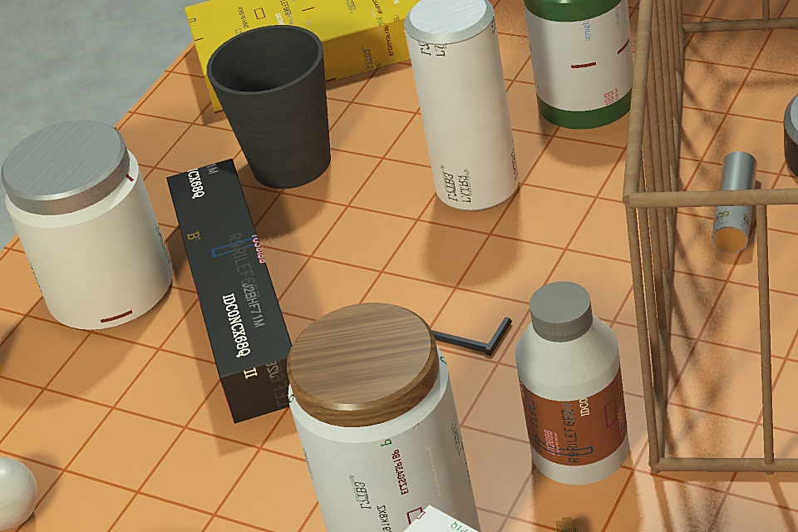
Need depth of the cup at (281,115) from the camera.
Approx. 107.1 cm.

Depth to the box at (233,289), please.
Approx. 99.4 cm.

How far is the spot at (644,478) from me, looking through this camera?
Approx. 88.9 cm.

